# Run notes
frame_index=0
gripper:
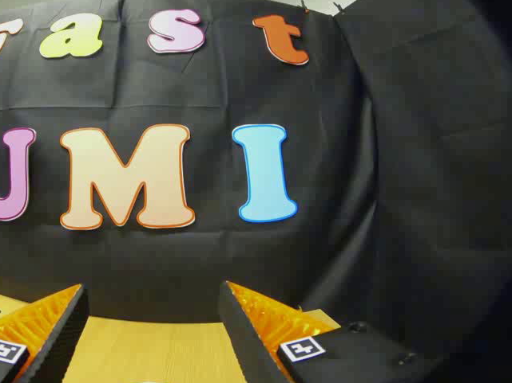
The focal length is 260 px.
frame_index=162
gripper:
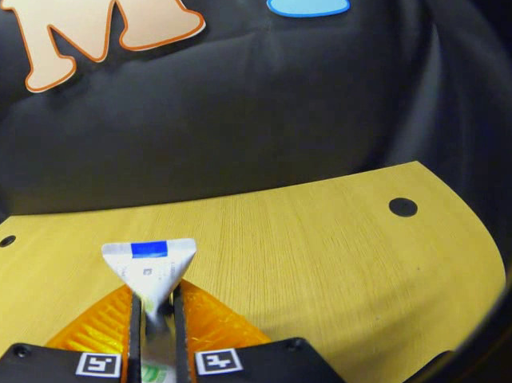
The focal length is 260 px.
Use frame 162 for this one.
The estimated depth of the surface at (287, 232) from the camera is 14.0 inches.
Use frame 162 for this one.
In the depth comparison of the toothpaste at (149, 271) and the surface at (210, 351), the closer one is the surface at (210, 351).
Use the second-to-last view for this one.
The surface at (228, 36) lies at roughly 29.2 inches from the camera.
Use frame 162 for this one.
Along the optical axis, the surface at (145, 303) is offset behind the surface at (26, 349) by 2.5 inches.
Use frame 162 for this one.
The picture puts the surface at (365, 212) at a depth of 14.4 inches.
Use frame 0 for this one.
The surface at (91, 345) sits 15.7 inches from the camera.
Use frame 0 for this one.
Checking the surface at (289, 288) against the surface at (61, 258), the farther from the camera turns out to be the surface at (289, 288).
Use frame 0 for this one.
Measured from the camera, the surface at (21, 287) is 18.4 inches away.
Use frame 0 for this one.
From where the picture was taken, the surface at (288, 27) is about 33.3 inches away.
